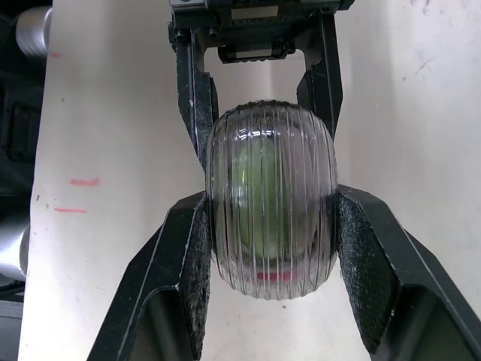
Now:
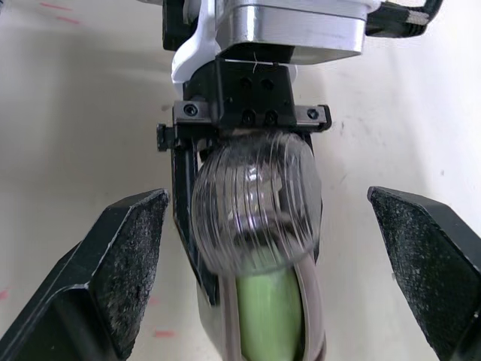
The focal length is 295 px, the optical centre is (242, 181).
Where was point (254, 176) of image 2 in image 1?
moved
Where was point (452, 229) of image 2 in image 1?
on the gripper
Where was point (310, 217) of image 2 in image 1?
moved
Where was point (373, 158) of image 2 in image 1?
[472, 36]
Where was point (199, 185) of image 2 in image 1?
moved
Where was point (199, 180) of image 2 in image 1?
moved
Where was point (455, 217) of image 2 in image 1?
on the gripper
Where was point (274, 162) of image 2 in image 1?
moved
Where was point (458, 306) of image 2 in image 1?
on the gripper
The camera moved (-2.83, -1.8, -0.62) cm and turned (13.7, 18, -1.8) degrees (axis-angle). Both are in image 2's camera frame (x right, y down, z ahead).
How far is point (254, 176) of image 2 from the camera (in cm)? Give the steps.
In image 1: it moved, so can't triangulate
Depth by eye ~ 10.1 cm
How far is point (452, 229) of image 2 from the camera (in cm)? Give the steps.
In image 1: it moves with the camera, so can't triangulate
Depth by eye ~ 6.6 cm
